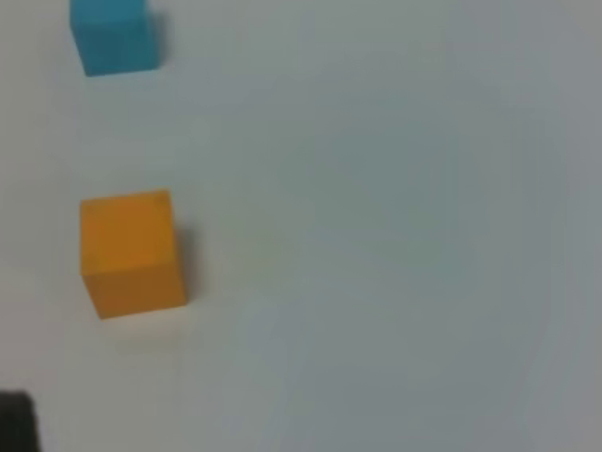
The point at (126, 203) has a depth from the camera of three hundred ninety-one millimetres.
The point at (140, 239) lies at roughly three hundred eighty-one millimetres from the camera.
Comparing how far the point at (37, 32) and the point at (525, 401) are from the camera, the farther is the point at (37, 32).
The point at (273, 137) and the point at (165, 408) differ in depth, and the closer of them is the point at (165, 408).
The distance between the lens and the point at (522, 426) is three hundred seventy-four millimetres.
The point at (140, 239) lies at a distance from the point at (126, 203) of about twenty-one millimetres.
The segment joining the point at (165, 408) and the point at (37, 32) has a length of two hundred fifty-nine millimetres.
